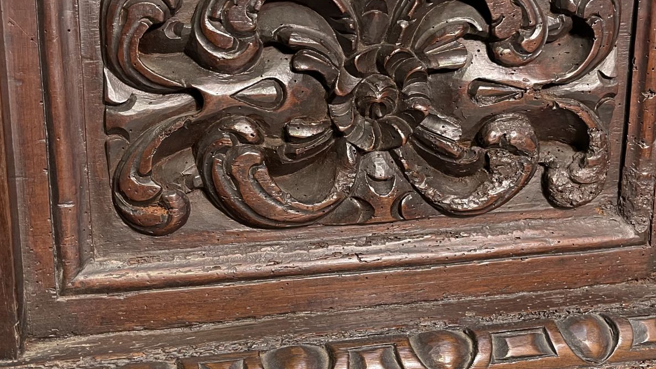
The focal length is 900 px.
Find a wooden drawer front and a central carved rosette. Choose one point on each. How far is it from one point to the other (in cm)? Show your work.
Wooden drawer front: at (332, 111), depth ~ 56.4 cm
Central carved rosette: at (358, 100), depth ~ 56.5 cm
Difference in the image plane ~ 1.8 cm
Depth difference = 56.5 - 56.4 = 0.1 cm
Straight-line distance = sqrt(difference in the image plane**2 + depth difference**2) = sqrt(1.8**2 + 0.1**2) = 1.8 cm
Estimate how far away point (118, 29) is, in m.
0.52
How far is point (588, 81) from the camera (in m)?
0.59
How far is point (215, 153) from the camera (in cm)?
55.1
